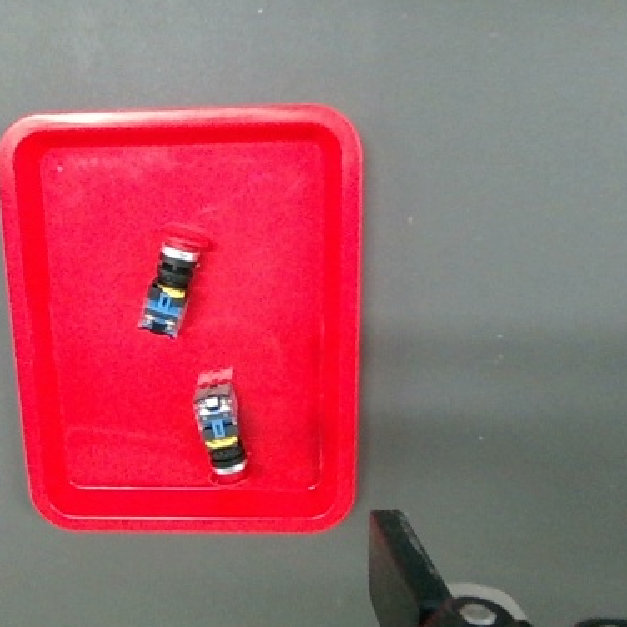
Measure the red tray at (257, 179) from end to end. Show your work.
True span: about 33.2 cm
Endpoints: (179, 110), (179, 529)
Apparent span = 529 - 110 = 419 px
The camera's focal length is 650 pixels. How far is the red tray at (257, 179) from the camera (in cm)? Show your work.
Distance = focal length * true span / apparent span = 650 * 33.2 / 419 = 51.5 cm
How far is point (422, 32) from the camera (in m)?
0.462
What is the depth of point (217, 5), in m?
0.466
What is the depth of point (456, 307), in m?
0.506
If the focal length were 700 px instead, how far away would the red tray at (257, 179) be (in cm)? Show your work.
Distance = focal length * true span / apparent span = 700 * 33.2 / 419 = 55.5 cm
